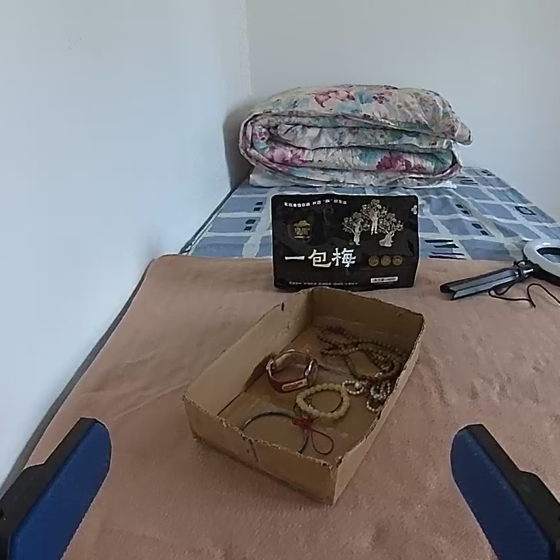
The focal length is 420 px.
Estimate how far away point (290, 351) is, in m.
0.493
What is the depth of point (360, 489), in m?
0.346
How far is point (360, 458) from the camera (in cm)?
35.1
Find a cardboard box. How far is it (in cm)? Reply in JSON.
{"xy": [232, 391], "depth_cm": 44.7}
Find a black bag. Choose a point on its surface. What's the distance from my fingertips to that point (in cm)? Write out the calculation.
Where the fingertips would meet: pixel (276, 416), depth ≈ 13.1 cm
Black bag: pixel (344, 241), depth ≈ 63.5 cm
Forward = object depth - fingertip depth = 63.5 - 13.1 = 50.4 cm
Right of the fingertips ≈ 10.5 cm
Down from the fingertips ≈ -13.7 cm
Total distance = √(forward² + right² + down²) = √(50.4² + 10.5² + (-13.7)²) = 53.3 cm
